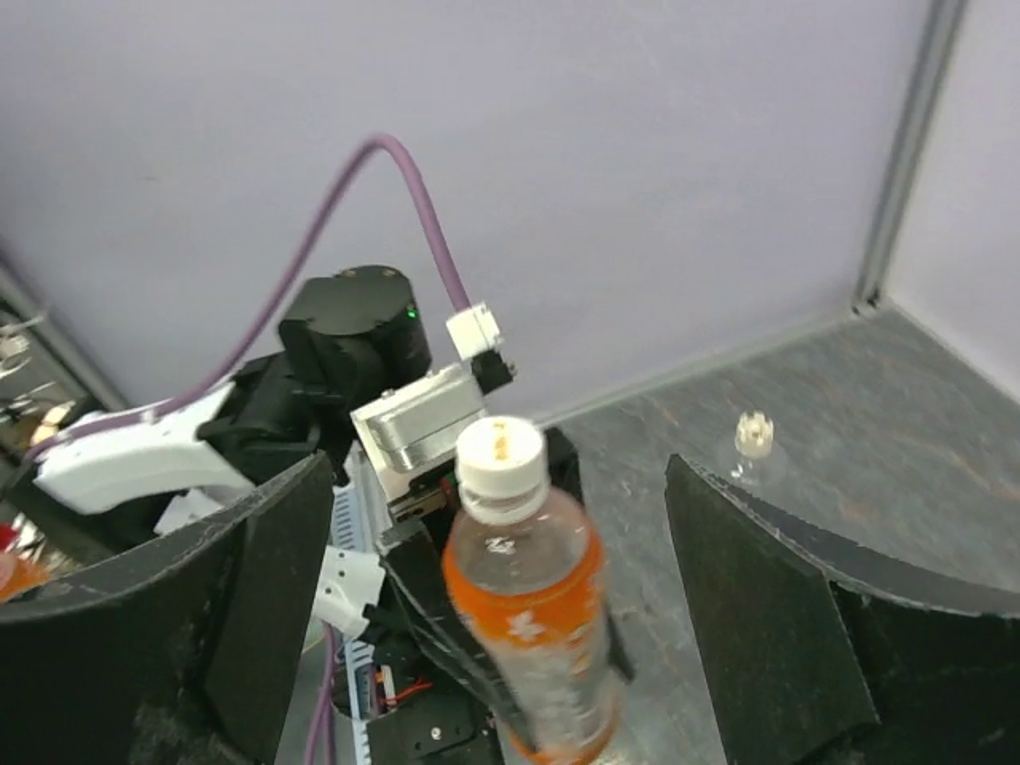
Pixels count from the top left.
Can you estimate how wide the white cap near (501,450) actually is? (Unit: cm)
About 3.0 cm, judging by the image.
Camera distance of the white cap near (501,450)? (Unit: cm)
Roughly 20.6 cm from the viewpoint.
